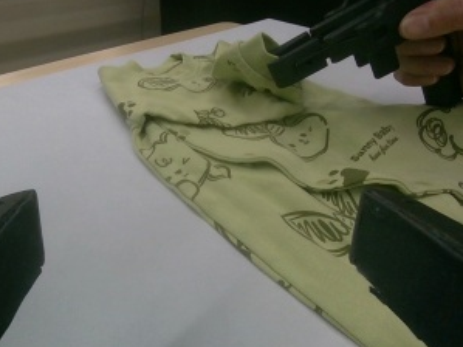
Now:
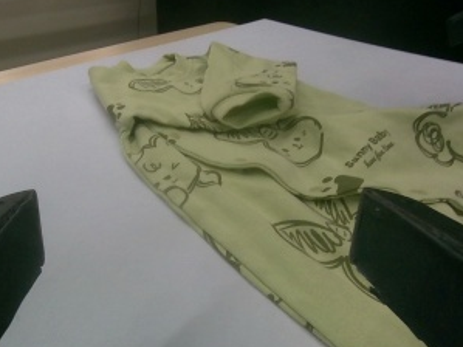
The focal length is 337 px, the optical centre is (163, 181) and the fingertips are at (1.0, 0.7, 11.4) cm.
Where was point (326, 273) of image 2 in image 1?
[334, 260]
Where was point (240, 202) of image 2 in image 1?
[250, 194]
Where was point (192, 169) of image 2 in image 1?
[202, 164]
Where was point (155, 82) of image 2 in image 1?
[163, 81]
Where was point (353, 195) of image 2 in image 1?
[358, 188]
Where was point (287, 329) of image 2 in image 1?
[297, 312]
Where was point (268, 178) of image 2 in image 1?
[276, 172]
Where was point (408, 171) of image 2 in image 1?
[412, 164]
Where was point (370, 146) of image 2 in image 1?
[375, 140]
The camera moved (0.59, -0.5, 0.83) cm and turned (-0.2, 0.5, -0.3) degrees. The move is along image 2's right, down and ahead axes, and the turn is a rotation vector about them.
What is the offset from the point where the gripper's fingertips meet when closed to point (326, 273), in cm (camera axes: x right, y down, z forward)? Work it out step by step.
In image 1: (334, 260)
Lens distortion: small
Without the rotation = (334, 260) rotated by (0.2, -0.5, 0.3) degrees = (330, 259)
Parallax in y = 259 - 273 = -14 px
Pixels from centre = 259 - 181 = 78 px
Depth = (focal length * move down - pixels from centre * move ahead) / parallax = (337 * (-0.5) - 78 * 0.83) / (-14) = (-168.5 - 64.74) / (-14) = -233.24 / (-14) = 16.7 cm
Right of the camera = (x - centre x) * depth / focal length = (326 - 163) * 16.7 / 337 = 8.1 cm
Down from the camera = (y - centre y) * depth / focal length = (273 - 181) * 16.7 / 337 = 4.6 cm
Offset = (right, down, depth) - fingertips = (8.1, 4.6, 16.7) - (1.0, 0.7, 11.4) = (7.1, 3.9, 5.3) cm
Would the fingertips close on that exact spot? no
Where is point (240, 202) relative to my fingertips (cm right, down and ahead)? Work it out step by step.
In image 1: (250, 194)
Lens distortion: small
Without the rotation = (250, 194) rotated by (0.2, -0.5, 0.3) degrees = (247, 193)
Parallax in y = 193 - 202 = -9 px, too small to triangulate
Estimated depth ≈ 21.6 cm
Right of the camera = (x - centre x) * depth / focal length = (240 - 163) * 21.6 / 337 = 4.9 cm
Down from the camera = (y - centre y) * depth / focal length = (202 - 181) * 21.6 / 337 = 1.3 cm
Offset = (right, down, depth) - fingertips = (4.9, 1.3, 21.6) - (1.0, 0.7, 11.4) = (3.9, 0.6, 10.2) cm
Would the fingertips close on that exact spot? no
